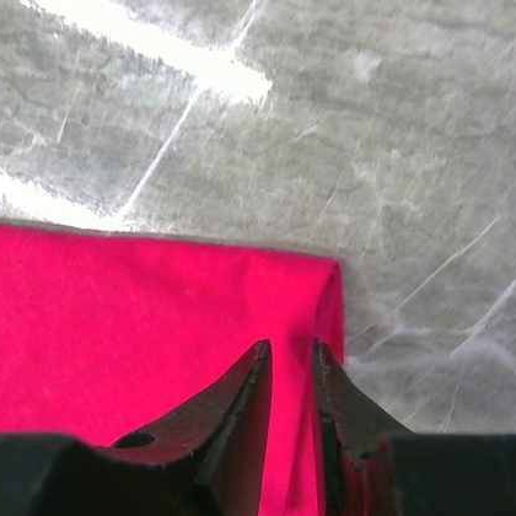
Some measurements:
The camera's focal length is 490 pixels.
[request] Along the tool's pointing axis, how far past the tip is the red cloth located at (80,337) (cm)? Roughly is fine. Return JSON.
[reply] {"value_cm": 2}
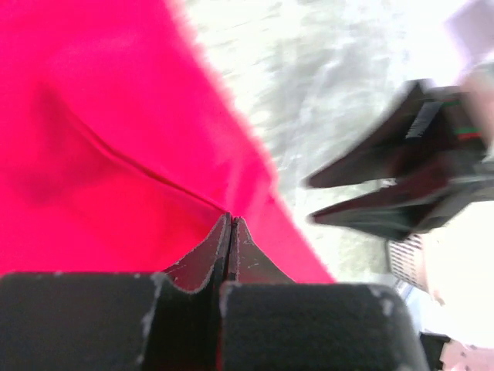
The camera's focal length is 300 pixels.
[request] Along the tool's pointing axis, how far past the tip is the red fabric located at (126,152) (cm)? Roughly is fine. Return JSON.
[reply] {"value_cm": 8}
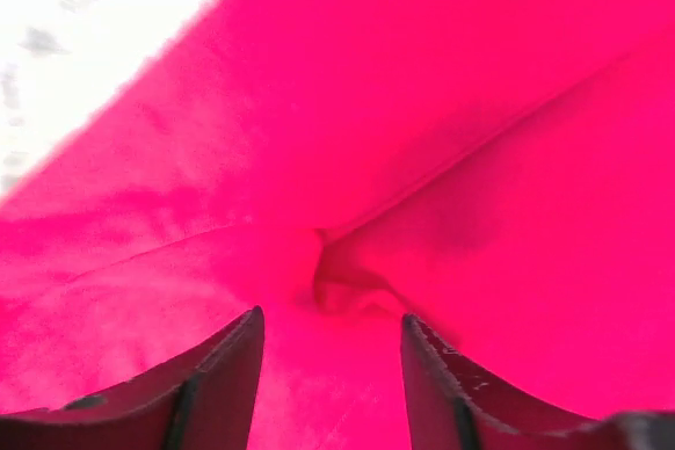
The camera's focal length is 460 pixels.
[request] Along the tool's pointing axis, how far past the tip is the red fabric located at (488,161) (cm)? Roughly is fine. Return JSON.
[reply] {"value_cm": 5}
